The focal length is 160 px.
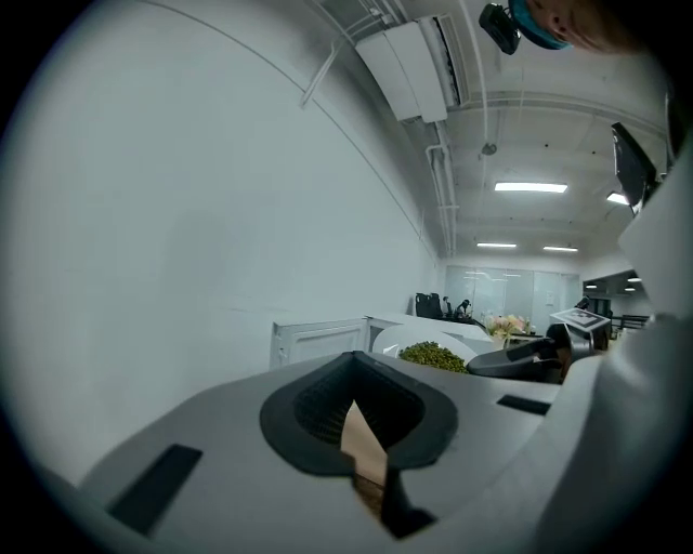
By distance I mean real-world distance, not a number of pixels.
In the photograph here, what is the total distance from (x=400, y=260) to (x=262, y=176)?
166.1cm

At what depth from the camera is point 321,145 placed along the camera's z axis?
2.523 ft

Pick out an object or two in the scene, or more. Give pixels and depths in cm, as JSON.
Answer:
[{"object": "peas", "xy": [433, 355], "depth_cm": 17.0}]

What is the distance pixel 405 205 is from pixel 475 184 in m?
2.348

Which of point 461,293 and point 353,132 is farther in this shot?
point 461,293

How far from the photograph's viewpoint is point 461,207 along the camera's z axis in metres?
3.687

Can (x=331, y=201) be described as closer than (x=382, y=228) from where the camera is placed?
Yes

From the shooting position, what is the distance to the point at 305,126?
665 mm

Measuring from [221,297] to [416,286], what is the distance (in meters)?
2.680

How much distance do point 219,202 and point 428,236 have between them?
12.119ft

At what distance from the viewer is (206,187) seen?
0.392m

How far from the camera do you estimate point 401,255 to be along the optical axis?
6.301 feet

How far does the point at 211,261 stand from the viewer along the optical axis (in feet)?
1.444

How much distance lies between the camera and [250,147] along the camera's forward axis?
1.579 feet

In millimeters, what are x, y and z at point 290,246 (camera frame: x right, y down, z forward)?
(-258, -122, 695)

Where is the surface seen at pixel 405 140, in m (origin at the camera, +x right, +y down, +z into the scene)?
(0.797, -1.892, 1.866)

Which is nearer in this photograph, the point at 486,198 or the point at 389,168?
the point at 389,168

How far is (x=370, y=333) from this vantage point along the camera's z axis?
0.612 meters
